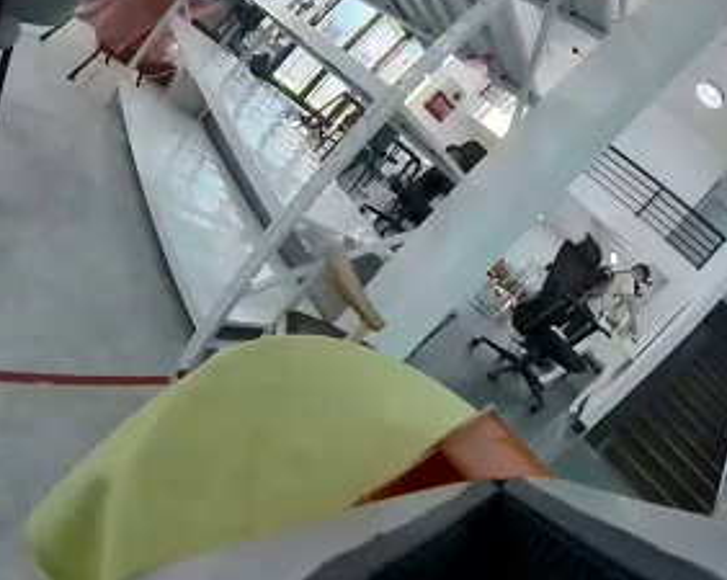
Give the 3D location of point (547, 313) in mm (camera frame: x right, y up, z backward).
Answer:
(1086, -144, -2166)

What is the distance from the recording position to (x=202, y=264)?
4.741ft

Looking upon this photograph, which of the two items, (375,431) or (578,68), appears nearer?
(375,431)

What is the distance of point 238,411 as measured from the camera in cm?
29.2

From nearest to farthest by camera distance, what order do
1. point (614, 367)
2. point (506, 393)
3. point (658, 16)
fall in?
point (658, 16) → point (506, 393) → point (614, 367)

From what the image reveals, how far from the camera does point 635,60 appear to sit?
0.984m

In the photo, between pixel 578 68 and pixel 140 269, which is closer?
pixel 578 68

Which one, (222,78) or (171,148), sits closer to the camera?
(222,78)

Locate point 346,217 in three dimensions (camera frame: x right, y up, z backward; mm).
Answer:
(-66, 264, -1465)

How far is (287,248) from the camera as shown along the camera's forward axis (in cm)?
197.1

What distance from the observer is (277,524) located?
0.757 feet

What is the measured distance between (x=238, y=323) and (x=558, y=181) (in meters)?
1.157

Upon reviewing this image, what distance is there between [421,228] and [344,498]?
44.87 inches

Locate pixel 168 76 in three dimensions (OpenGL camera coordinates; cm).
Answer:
(-154.5, 157.1, -280.7)

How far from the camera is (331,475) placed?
0.957 ft

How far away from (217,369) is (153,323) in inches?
46.52

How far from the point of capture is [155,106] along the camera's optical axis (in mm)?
2388

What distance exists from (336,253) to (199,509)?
675 mm

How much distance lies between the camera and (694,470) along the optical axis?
2436 millimetres

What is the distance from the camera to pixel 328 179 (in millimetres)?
1032

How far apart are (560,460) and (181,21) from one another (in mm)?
3428

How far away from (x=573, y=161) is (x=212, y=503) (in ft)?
4.389

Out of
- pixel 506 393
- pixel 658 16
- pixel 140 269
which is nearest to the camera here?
pixel 658 16
